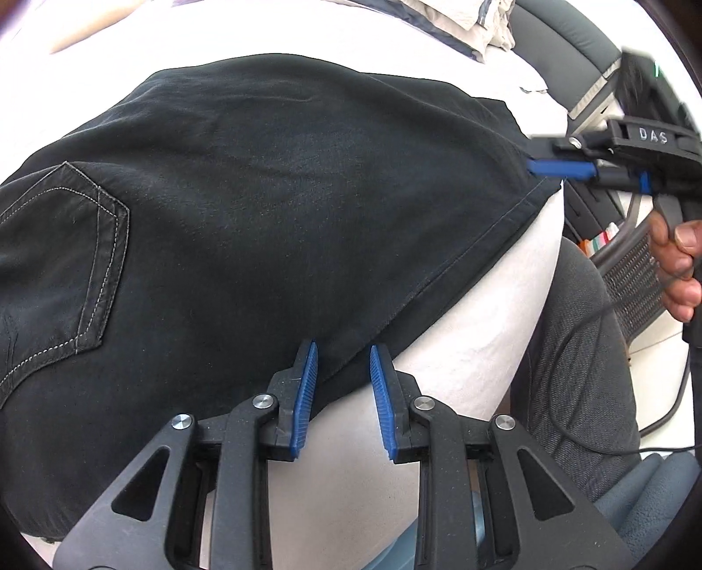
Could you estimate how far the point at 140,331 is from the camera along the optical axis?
0.104 metres

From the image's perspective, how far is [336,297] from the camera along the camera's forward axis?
136mm

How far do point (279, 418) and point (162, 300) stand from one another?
0.275 ft

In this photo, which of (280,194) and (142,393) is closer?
(142,393)

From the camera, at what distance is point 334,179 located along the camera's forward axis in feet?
0.489

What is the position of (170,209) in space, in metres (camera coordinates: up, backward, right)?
(0.037, -0.116, -0.088)

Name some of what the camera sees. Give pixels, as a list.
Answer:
- stitched back pocket (66, 259)
- white bed (461, 350)

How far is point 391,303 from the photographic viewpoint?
0.140 meters

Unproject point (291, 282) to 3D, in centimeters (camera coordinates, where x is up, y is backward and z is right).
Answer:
(0.0, -13.0, -2.5)

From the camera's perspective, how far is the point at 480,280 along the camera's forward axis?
0.543ft

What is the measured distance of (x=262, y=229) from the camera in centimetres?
12.9

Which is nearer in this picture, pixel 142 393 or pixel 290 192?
pixel 142 393

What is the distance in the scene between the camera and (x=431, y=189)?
17.2cm

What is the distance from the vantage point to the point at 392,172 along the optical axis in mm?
166

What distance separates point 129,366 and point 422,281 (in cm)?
16.0

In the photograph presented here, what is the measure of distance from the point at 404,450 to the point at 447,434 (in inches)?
0.49

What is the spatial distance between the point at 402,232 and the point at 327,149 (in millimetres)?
69
